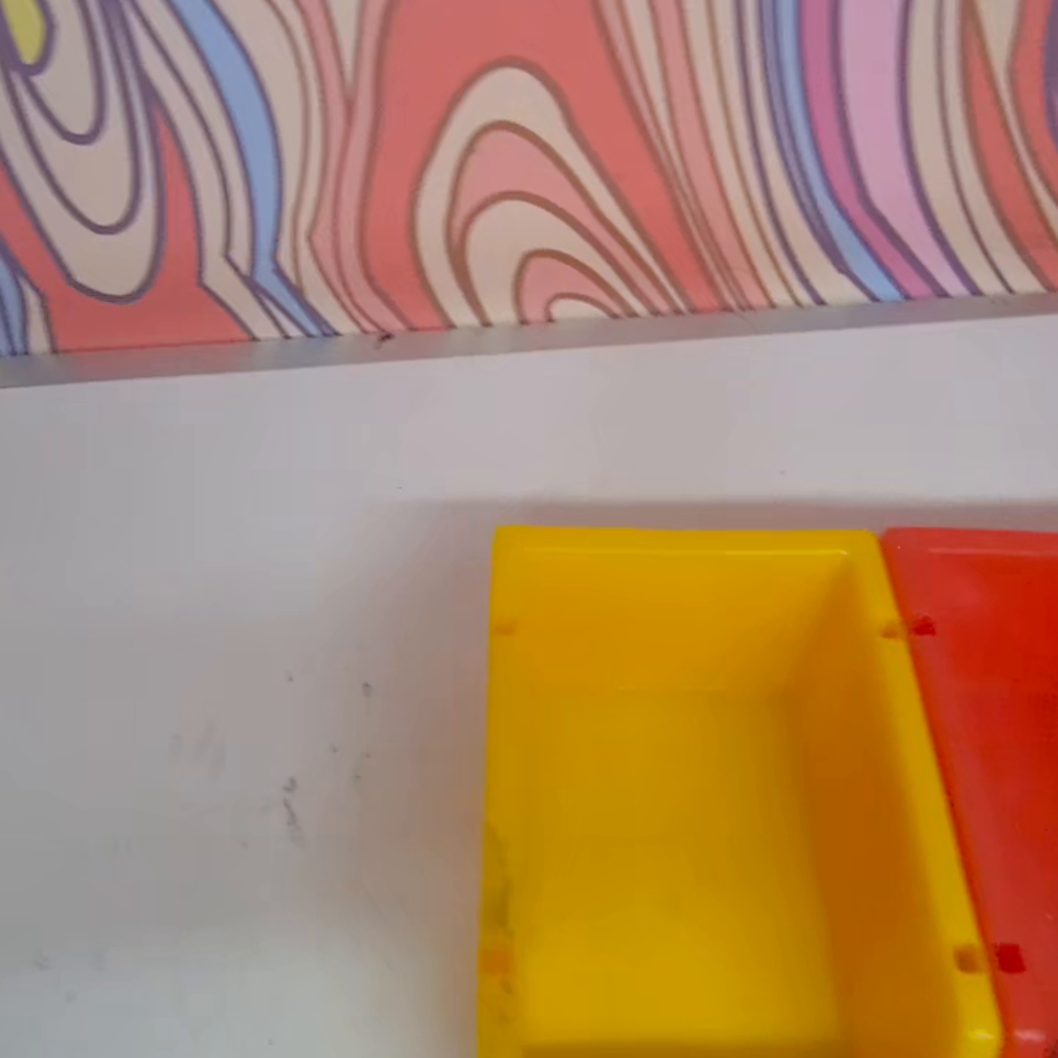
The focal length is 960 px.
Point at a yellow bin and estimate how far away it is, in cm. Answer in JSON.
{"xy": [741, 1028], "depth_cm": 29.3}
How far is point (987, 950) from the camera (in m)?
0.230
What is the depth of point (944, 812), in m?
0.249
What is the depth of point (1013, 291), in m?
0.503
